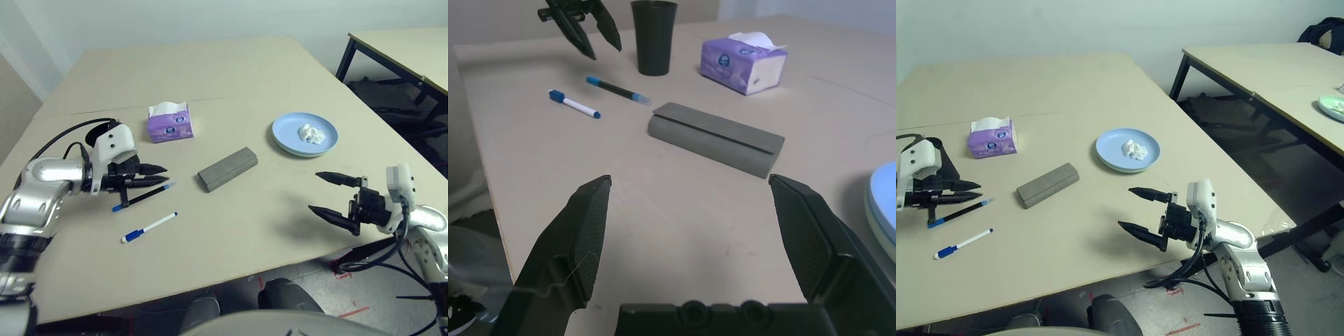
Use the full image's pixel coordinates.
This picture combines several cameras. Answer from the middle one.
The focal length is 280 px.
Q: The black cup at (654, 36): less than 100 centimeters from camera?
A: Yes.
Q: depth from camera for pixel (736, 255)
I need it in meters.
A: 0.23
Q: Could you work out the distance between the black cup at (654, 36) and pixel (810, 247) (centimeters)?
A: 47
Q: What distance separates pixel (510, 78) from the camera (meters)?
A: 0.50
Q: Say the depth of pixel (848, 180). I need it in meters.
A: 0.31
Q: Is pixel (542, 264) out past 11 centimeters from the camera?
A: No.
